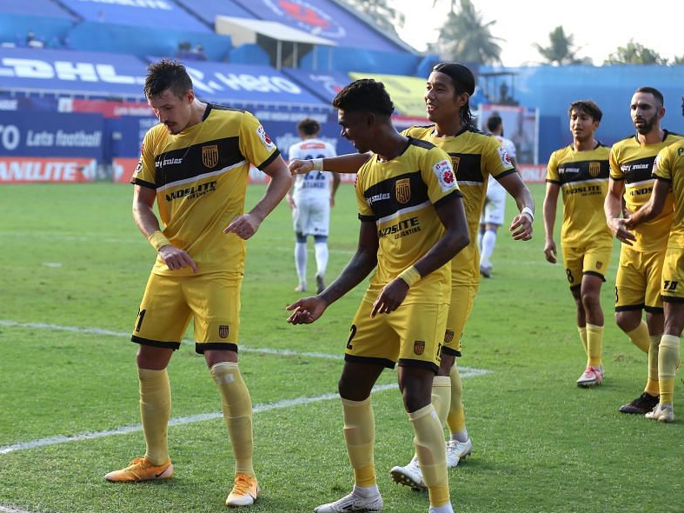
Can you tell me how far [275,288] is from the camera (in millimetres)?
14335

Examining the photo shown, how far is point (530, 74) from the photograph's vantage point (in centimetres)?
5921

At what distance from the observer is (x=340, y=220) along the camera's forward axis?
25548mm

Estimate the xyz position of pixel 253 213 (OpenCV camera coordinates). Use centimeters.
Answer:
(-44, -21, 552)

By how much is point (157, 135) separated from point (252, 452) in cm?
171

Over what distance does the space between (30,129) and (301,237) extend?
24.8 metres

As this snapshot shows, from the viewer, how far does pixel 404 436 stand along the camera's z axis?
22.1 ft

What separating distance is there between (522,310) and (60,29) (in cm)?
4654

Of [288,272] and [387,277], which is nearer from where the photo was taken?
[387,277]

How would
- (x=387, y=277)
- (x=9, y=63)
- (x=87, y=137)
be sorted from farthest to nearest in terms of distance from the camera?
(x=9, y=63) → (x=87, y=137) → (x=387, y=277)

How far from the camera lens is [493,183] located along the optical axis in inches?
650

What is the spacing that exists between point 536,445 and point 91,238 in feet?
49.9

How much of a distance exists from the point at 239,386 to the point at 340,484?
28.6 inches

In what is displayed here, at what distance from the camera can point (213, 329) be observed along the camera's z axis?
552 centimetres

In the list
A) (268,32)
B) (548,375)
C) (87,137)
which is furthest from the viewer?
(268,32)

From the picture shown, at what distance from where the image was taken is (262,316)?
11.9 m

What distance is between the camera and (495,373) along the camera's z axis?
351 inches

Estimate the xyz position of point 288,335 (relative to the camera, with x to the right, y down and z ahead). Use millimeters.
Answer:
(-508, 753, 10694)

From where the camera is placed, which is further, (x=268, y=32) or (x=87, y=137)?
(x=268, y=32)

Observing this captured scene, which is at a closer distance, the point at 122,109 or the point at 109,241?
the point at 109,241

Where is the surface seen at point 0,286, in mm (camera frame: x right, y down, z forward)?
(-4262, 374, 13927)

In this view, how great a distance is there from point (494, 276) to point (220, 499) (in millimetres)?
11070

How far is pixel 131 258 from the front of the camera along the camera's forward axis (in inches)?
693
